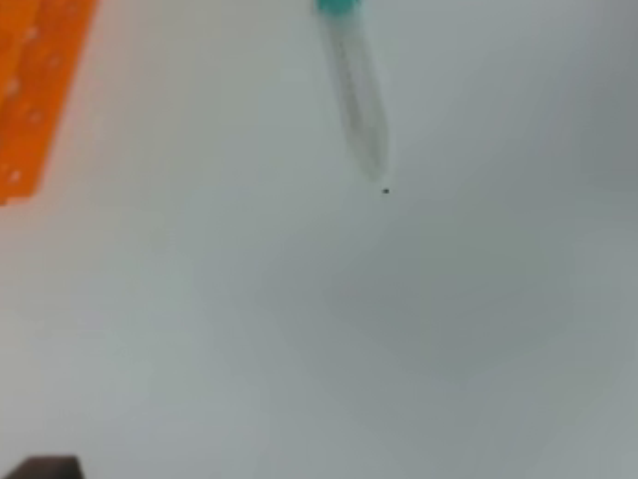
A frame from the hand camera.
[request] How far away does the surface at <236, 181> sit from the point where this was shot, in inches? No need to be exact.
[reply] 19 in
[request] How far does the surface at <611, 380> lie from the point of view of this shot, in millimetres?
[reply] 414 mm
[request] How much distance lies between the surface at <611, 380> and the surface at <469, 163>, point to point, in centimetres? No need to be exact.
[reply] 12 cm
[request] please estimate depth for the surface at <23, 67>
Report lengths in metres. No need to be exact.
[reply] 0.52 m
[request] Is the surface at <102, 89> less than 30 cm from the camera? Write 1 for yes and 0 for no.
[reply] 0
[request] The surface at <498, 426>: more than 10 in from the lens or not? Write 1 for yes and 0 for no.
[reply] 1
